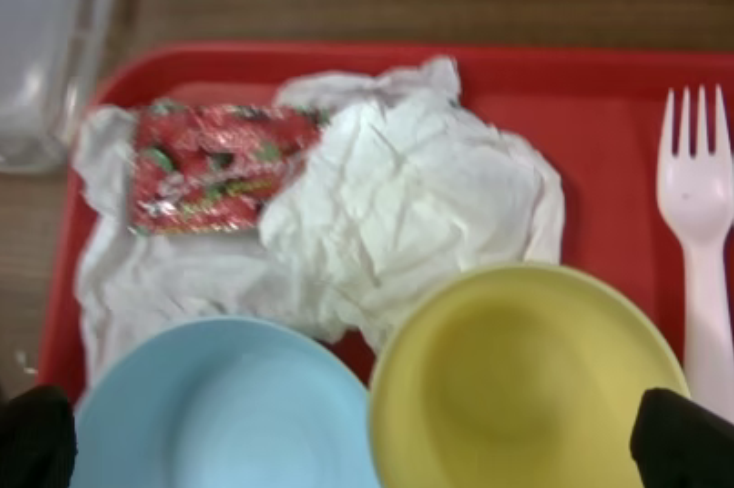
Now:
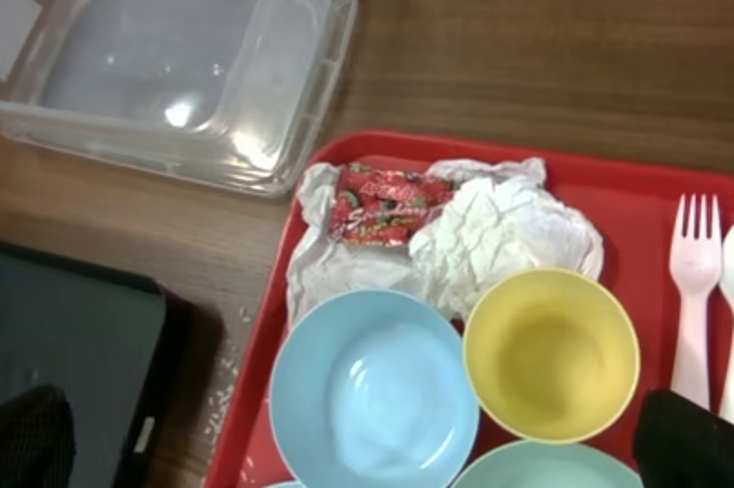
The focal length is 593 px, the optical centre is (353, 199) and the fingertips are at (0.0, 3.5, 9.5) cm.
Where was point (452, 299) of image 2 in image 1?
[341, 305]
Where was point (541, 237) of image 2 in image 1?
[468, 186]
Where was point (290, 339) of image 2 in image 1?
[94, 401]
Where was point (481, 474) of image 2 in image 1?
out of view
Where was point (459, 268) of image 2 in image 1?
[346, 254]
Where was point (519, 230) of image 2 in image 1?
[431, 178]
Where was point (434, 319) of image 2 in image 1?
[313, 350]
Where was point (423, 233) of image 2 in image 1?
[280, 205]
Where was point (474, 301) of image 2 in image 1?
[377, 307]
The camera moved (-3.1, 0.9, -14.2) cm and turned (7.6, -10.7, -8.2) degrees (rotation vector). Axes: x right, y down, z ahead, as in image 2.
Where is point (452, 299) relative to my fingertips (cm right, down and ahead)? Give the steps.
Match in image 1: (341, 305)
Lens distortion: small
With the camera's turn undone = (341, 305) rotated by (-7.6, 10.7, 8.2) degrees = (432, 396)
Parallax in y = 396 − 299 = 97 px
Pixels from centre = 396 − 199 = 197 px
Depth = (focal length × move down − pixels from centre × move ahead) ÷ parallax = (593 × 0.9 − 197 × (-14.2)) ÷ 97 = (533.7 − (-2797.4)) ÷ 97 = 3331.1 ÷ 97 = 34.3 cm
Right of the camera = (x − centre x) × depth ÷ focal length = (452 − 353) × 34.3 ÷ 593 = 5.7 cm
Down from the camera = (y − centre y) × depth ÷ focal length = (299 − 199) × 34.3 ÷ 593 = 5.8 cm
From the fingertips = (right, down, depth) − fingertips = (5.7, 5.8, 34.3) − (0.0, 3.5, 9.5) = (5.7, 2.3, 24.8) cm
Between the fingers? no
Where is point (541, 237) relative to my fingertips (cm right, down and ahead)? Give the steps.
Match in image 1: (468, 186)
Lens distortion: small
With the camera's turn undone = (468, 186) rotated by (-7.6, 10.7, 8.2) degrees = (585, 292)
Parallax in y = 292 − 237 = 55 px
Pixels from centre = 292 − 199 = 93 px
Depth = (focal length × move down − pixels from centre × move ahead) ÷ parallax = (593 × 0.9 − 93 × (-14.2)) ÷ 55 = (533.7 − (-1320.6)) ÷ 55 = 1854.3 ÷ 55 = 33.7 cm
Right of the camera = (x − centre x) × depth ÷ focal length = (541 − 353) × 33.7 ÷ 593 = 10.7 cm
Down from the camera = (y − centre y) × depth ÷ focal length = (237 − 199) × 33.7 ÷ 593 = 2.2 cm
From the fingertips = (right, down, depth) − fingertips = (10.7, 2.2, 33.7) − (0.0, 3.5, 9.5) = (10.7, -1.3, 24.2) cm
Between the fingers? no
